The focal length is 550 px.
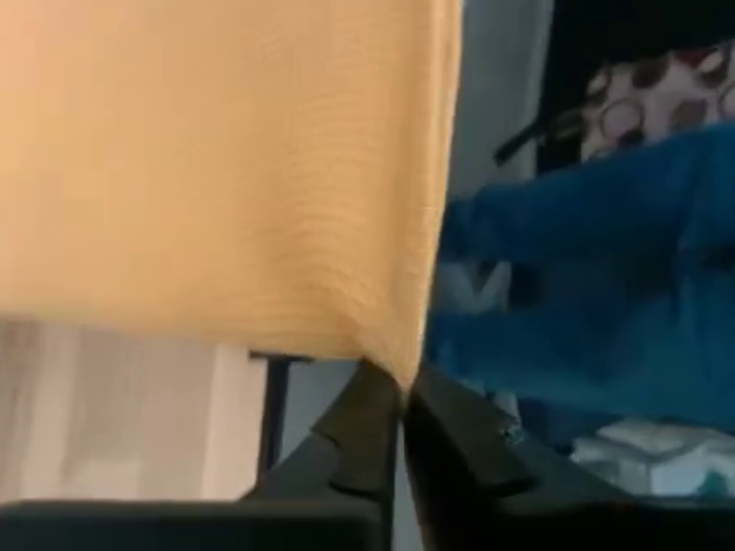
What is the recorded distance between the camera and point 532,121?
209.9 cm

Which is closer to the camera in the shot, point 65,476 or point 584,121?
point 65,476

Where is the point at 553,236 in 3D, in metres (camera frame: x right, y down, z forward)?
(0.286, -0.060, 0.871)

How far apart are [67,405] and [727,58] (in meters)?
1.839

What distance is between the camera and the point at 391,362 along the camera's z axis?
0.099 m

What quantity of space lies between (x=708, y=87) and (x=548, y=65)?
62.4 cm

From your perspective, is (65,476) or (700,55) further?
(700,55)

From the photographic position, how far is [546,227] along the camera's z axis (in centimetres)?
87.8

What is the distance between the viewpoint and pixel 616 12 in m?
1.908

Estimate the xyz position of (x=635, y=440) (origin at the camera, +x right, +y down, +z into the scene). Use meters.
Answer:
(0.607, 0.377, 1.267)

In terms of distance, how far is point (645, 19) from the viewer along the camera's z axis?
181.2cm

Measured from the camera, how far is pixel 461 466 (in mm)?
67

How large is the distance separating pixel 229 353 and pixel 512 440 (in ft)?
1.173

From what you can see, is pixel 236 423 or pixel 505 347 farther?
pixel 505 347

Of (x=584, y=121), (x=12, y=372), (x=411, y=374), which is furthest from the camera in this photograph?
(x=584, y=121)

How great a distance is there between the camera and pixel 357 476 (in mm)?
60

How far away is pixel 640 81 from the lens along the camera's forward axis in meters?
1.769

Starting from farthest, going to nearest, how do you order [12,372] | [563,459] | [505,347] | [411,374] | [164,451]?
[505,347]
[164,451]
[12,372]
[411,374]
[563,459]

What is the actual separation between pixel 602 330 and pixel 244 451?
1.860 ft

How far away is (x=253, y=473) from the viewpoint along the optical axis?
413 millimetres

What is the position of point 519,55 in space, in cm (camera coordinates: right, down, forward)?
(58.1, -84.7, 217.7)

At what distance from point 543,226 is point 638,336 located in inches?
9.00

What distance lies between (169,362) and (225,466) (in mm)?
91
